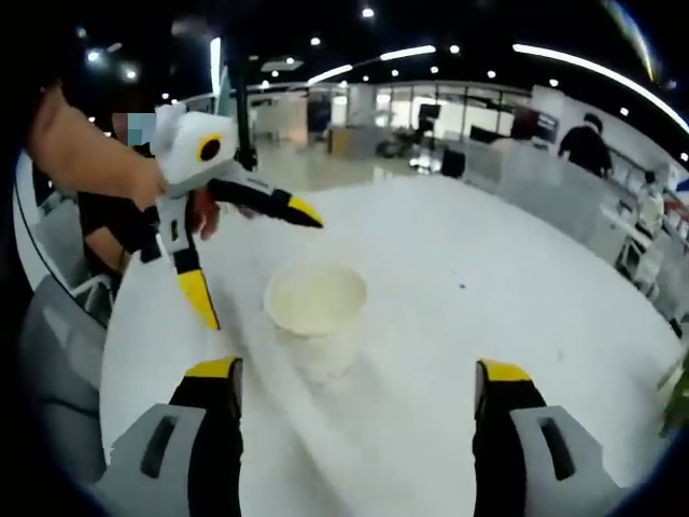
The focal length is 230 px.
Relative to the camera, is the spot at pixel (482, 130) nearer than the spot at pixel (291, 85)? (Y/N)

Y.

Camera distance of the spot at pixel (345, 407)?

19 cm.

Depth comparison between the spot at pixel (521, 414) and the spot at pixel (349, 144): which is farther?

The spot at pixel (349, 144).

camera to the spot at pixel (261, 343) distance pls

24 cm.

